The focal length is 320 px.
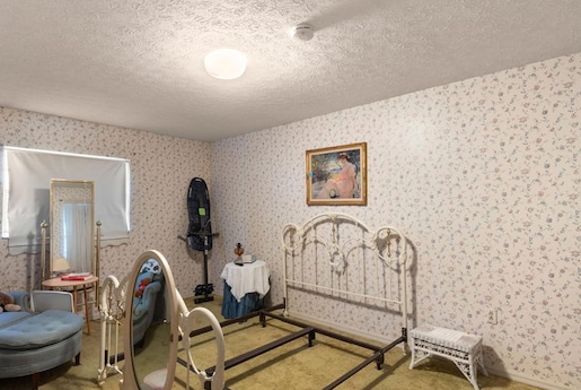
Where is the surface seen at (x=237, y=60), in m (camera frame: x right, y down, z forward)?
(-0.36, -0.89, 2.14)

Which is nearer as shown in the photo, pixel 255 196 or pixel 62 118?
pixel 62 118

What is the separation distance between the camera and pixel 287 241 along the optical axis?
13.7ft

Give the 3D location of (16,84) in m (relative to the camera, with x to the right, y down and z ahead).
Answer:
(-2.34, -0.94, 2.59)

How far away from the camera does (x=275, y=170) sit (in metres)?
4.35

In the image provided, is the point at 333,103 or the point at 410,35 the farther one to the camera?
the point at 333,103

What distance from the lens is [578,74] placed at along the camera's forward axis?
2.49 meters

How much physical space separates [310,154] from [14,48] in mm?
2882

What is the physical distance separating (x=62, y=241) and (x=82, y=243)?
8.3 inches

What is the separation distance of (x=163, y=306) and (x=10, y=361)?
4.65 feet

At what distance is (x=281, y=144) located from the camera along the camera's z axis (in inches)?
169

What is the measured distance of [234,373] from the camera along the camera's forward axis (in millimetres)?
2627

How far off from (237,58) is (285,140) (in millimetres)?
2134

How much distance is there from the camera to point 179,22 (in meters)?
1.84

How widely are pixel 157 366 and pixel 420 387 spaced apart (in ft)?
7.01

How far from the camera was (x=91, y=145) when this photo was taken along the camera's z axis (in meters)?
3.87

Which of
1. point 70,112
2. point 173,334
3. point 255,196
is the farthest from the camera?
point 255,196

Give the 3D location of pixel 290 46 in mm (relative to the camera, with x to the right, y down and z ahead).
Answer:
(-10, -999, 2210)

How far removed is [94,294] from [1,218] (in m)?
1.30

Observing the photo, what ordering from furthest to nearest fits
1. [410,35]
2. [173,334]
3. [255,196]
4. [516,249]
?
1. [255,196]
2. [516,249]
3. [410,35]
4. [173,334]

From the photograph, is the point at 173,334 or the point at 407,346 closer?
the point at 173,334

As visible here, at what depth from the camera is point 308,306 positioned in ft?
13.1

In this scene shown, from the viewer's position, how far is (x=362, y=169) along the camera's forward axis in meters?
3.53
